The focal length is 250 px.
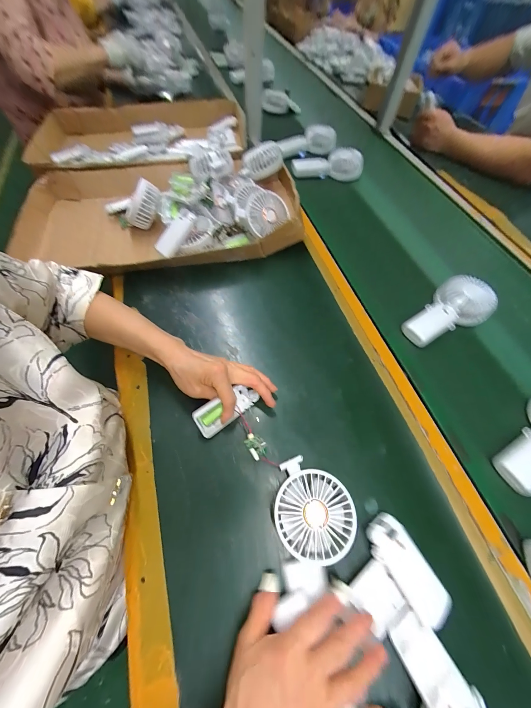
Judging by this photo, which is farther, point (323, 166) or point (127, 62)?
point (127, 62)

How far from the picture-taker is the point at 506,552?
0.299 meters

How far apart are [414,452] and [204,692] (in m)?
0.334

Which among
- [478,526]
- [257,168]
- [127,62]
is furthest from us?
[127,62]

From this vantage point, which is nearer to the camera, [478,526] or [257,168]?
[478,526]

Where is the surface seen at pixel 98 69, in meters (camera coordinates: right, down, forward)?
(-0.561, -0.958, 0.850)

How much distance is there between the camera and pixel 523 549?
0.299m

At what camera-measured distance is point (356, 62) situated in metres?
1.164

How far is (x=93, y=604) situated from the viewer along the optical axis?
0.663 feet

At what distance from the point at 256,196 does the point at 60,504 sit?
0.508 metres

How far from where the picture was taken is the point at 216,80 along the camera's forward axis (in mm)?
1057

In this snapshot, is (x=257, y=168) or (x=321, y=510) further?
(x=257, y=168)

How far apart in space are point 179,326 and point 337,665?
0.440m

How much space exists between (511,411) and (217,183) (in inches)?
26.04

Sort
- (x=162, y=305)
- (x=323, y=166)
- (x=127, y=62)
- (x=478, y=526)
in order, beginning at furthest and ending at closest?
(x=127, y=62) → (x=323, y=166) → (x=162, y=305) → (x=478, y=526)

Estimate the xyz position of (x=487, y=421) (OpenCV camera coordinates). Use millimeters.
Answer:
(346, 105, 393)

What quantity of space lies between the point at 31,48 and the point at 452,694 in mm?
1391

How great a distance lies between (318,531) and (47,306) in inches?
15.67

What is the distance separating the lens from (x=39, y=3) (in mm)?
695

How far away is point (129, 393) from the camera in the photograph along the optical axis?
376 millimetres

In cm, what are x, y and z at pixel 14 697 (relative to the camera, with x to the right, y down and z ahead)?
(-15.6, 21.3, 15.6)

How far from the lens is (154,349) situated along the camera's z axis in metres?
0.325

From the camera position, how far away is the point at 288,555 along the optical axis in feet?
0.941
